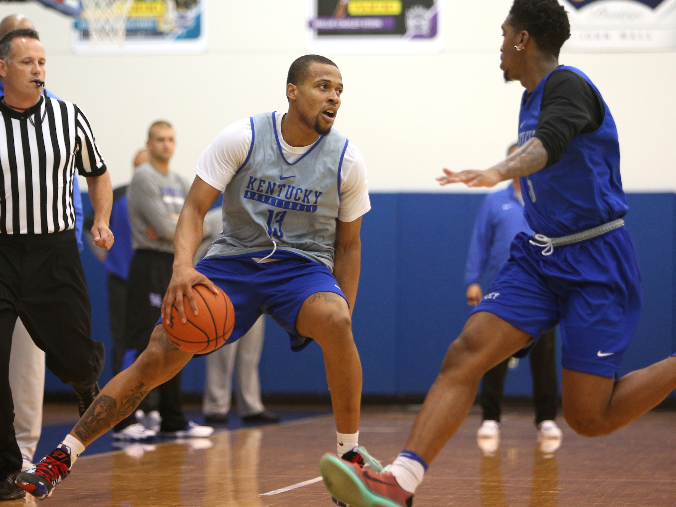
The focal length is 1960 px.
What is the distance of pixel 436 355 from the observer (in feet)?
63.4

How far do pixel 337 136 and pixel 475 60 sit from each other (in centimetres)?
1269

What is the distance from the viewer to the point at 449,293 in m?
19.4

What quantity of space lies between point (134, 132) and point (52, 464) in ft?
45.8

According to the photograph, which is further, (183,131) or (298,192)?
(183,131)

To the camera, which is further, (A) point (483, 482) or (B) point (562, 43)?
(A) point (483, 482)

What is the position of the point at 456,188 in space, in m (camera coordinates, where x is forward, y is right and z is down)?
(19.86, 1.20, -0.66)

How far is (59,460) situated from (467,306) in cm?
1206

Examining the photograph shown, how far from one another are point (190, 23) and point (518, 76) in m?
13.9

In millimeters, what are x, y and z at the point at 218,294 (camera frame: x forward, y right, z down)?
(7217, -441, 152)

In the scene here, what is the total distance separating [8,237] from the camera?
810 cm

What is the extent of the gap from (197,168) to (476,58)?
13.1 meters

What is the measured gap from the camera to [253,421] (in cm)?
1604

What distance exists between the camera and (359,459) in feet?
24.1

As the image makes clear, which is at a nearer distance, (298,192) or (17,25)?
(298,192)

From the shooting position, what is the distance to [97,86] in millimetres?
21133

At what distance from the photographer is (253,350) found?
16.0 metres

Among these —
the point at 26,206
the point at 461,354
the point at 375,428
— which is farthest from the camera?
the point at 375,428

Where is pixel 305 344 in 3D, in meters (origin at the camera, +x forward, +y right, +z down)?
(7.87, -0.13, 0.37)

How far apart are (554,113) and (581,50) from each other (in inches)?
546

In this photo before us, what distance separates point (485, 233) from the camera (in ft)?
47.6

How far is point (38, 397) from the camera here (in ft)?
30.9

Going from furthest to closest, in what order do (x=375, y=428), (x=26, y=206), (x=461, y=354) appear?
(x=375, y=428), (x=26, y=206), (x=461, y=354)
